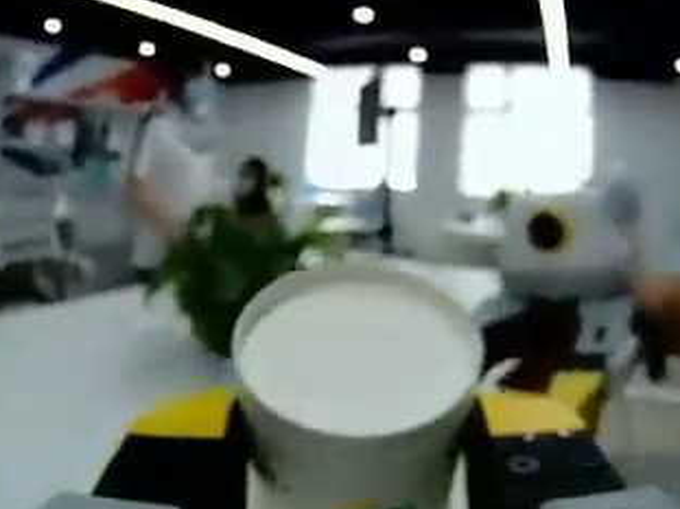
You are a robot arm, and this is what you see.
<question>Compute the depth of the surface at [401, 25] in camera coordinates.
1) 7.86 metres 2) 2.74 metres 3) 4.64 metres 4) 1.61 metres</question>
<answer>3</answer>
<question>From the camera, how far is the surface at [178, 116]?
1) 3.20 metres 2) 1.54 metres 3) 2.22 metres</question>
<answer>2</answer>
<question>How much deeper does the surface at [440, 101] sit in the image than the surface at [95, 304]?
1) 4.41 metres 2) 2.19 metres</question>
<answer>1</answer>
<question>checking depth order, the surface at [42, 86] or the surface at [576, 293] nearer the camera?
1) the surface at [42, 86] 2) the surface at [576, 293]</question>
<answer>2</answer>
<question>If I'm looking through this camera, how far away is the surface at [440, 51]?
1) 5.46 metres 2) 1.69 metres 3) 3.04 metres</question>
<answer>1</answer>
